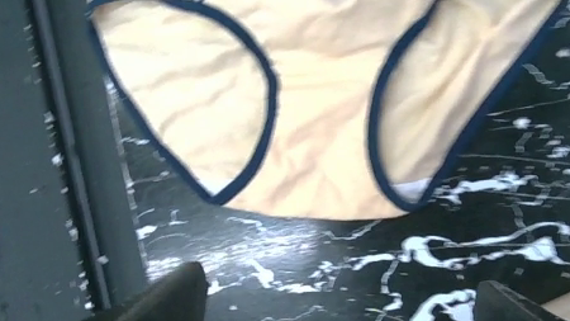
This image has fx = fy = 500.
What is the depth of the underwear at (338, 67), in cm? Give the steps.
True span ≈ 26.2 cm
Opposite edges: (107, 67), (519, 67)
Apparent span = 519 - 107 = 412 px
Depth = focal length × true span / apparent span = 500 × 26.2 / 412 = 31.8 cm
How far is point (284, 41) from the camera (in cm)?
29.5
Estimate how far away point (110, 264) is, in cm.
33.5
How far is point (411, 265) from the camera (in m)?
0.318
